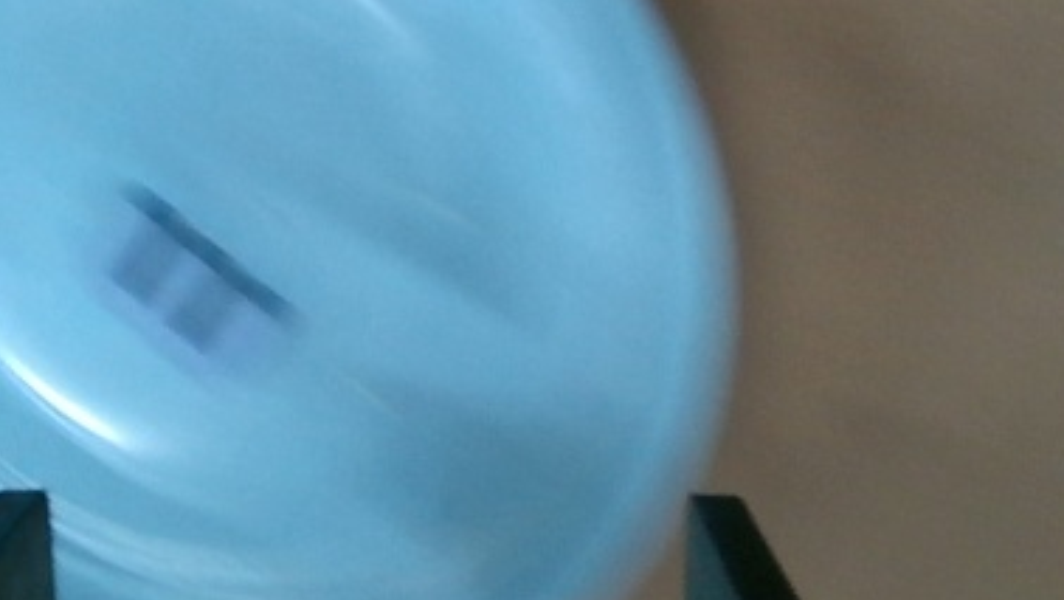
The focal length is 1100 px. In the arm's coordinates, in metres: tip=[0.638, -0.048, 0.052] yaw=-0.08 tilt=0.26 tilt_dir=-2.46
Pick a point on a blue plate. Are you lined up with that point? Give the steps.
Blue plate: at (175, 133)
Where the gripper would land: (431, 400)
Offset right in the picture ≈ -0.048 m
Offset up in the picture ≈ 0.051 m
Picture right, in the arm's axes = (cos(yaw), sin(yaw)) = (cos(-0.08), sin(-0.08)) = (0.997, -0.080)
Picture up, in the arm's axes = (-sin(yaw), cos(yaw)) = (0.080, 0.997)
Move = offset right · picture right + offset up · picture up = -0.048 · (0.997, -0.080) + 0.051 · (0.080, 0.997) = (-0.044, 0.055) m
Goal = tip + move = (0.638, -0.048) + (-0.044, 0.055) = (0.594, 0.007) m
Length of the move = √((-0.044)² + 0.055²) = 0.070 m
Lined up (within 0.02 m)? 0.070 ≥ 0.02, so no
